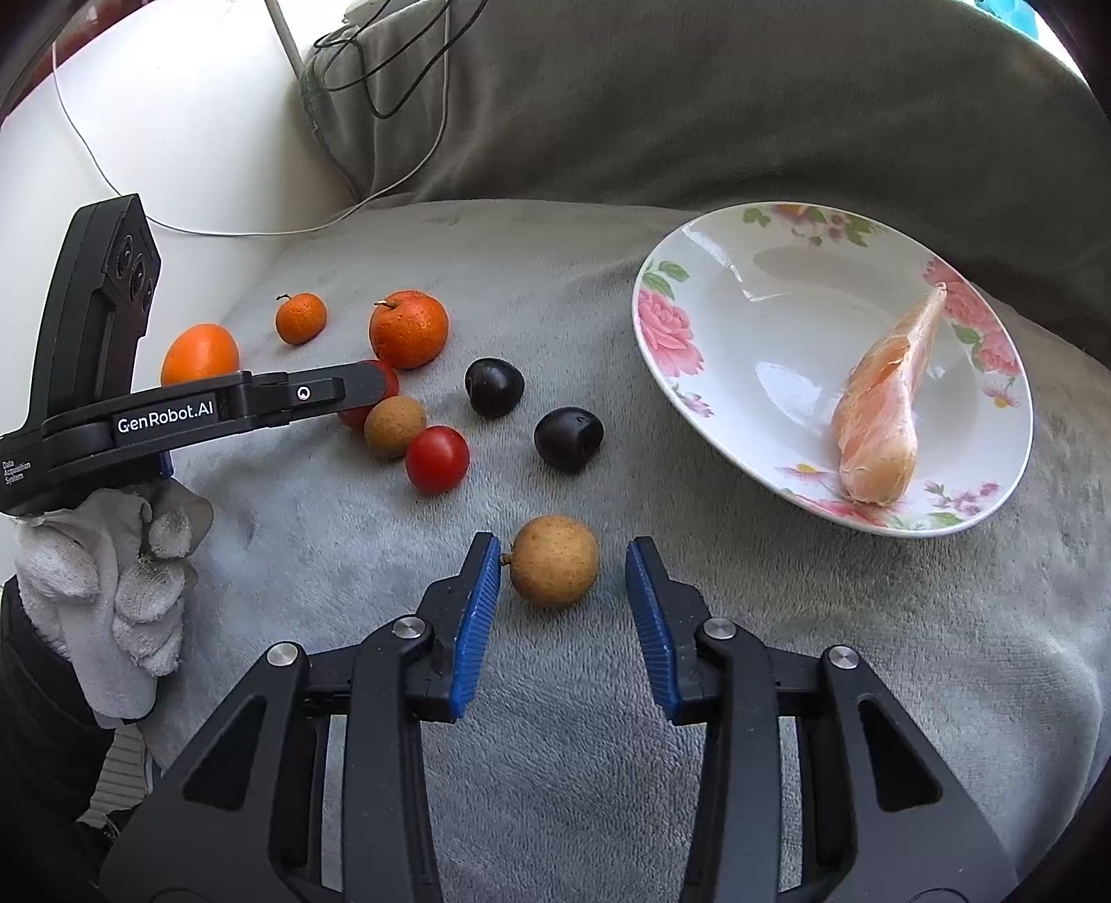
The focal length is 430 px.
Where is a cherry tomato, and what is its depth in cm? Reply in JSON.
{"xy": [437, 459], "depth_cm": 14.8}
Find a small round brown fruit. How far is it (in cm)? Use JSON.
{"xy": [553, 559], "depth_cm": 11.2}
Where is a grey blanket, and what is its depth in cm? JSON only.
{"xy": [561, 791], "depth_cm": 8.9}
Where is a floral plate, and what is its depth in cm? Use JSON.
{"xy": [757, 305], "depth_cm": 17.3}
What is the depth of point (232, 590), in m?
0.147
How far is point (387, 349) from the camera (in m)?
0.188
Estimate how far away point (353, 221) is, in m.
0.354
